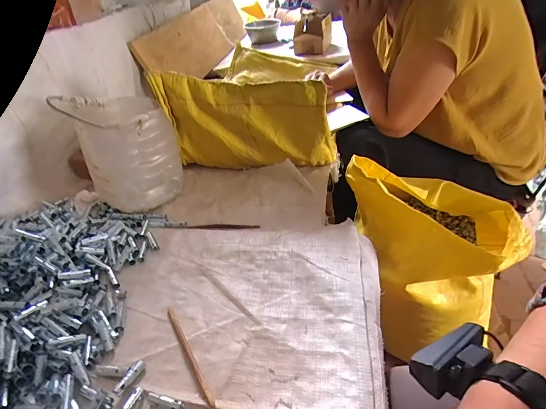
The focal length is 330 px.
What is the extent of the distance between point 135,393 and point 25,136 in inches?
18.75

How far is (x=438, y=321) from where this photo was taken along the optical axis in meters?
0.58

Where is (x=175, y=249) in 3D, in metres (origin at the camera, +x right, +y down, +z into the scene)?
(-0.153, 0.071, 0.511)

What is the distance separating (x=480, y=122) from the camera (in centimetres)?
70.6

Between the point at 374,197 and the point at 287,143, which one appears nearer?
the point at 374,197

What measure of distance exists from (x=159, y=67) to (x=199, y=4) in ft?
1.14

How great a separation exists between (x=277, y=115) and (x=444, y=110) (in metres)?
0.38

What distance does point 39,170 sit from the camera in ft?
2.04

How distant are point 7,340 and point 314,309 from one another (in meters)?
0.35

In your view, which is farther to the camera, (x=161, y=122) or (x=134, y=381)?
(x=161, y=122)

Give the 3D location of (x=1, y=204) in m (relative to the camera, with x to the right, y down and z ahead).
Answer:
(-0.478, 0.000, 0.576)

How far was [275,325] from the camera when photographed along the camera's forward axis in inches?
15.46

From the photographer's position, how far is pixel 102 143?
509mm

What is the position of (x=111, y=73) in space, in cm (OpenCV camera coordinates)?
(-36.3, -29.5, 73.4)

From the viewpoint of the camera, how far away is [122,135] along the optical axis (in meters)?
0.50

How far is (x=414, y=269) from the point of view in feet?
1.58

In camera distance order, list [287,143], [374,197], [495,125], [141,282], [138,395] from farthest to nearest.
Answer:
[495,125] > [287,143] > [374,197] > [141,282] > [138,395]

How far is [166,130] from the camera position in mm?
584

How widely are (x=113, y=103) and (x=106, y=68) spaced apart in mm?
170

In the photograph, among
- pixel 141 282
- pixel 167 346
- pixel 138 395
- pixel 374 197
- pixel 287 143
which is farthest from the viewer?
pixel 287 143

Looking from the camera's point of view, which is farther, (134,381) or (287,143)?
(287,143)

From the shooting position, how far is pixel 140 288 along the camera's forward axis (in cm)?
45.9

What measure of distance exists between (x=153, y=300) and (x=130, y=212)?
0.20 m
